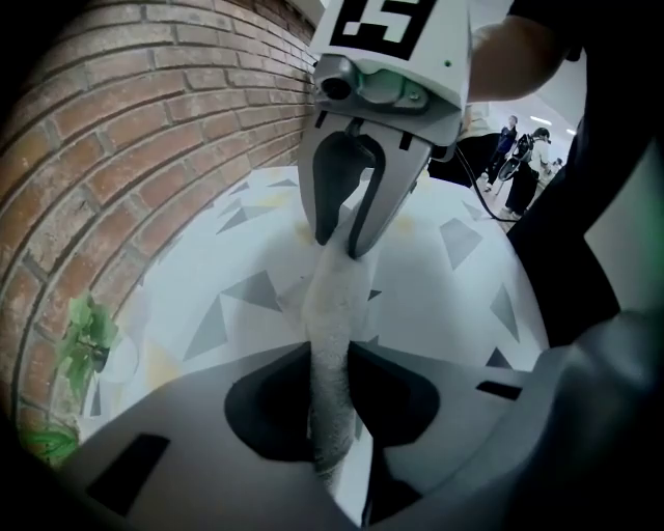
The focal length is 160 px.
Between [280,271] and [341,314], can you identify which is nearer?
[341,314]

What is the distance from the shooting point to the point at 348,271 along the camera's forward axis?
0.12 m

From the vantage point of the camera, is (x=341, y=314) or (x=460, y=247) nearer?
(x=341, y=314)

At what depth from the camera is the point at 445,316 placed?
4.99 inches

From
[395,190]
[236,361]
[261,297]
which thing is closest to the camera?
[395,190]

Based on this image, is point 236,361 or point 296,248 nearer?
point 236,361

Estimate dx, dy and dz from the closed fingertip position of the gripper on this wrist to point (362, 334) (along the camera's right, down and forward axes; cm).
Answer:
(2.1, 0.6, 1.6)

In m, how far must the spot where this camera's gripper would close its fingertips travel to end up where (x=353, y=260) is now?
0.06

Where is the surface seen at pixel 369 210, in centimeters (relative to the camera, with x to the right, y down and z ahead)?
(2.9, -3.9, 10.4)

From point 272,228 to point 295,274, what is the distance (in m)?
0.10

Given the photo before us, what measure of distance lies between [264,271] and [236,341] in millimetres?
80

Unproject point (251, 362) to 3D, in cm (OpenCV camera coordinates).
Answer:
(-6.5, 8.2, 11.2)

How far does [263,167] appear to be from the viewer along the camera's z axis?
43.1 cm

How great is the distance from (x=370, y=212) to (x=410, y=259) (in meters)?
0.10

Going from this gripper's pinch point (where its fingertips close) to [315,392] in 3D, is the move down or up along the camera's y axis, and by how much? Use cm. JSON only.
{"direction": "down", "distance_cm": 3.2}

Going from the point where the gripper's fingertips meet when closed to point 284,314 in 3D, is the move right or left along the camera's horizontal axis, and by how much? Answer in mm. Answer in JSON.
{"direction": "left", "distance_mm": 49}

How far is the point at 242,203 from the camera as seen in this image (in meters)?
0.28

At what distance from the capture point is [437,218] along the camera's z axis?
0.22 meters

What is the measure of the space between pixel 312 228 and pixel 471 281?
0.19 metres

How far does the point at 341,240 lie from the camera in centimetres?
14.2

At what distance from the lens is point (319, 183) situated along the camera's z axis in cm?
12.0

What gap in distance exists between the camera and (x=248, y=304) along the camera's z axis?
0.14 metres

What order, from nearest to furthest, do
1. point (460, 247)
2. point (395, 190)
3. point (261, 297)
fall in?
point (395, 190), point (261, 297), point (460, 247)

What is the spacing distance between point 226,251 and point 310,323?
167mm

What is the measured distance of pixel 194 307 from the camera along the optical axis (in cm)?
14.3

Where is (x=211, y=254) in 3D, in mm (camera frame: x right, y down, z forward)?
(-169, -16, 194)

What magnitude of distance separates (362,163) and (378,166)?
0.07m
